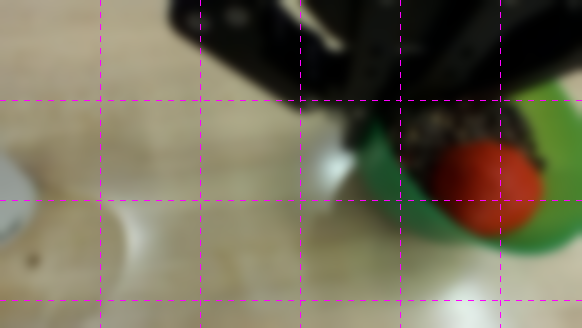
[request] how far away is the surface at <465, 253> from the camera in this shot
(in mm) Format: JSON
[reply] {"answer_mm": 200}
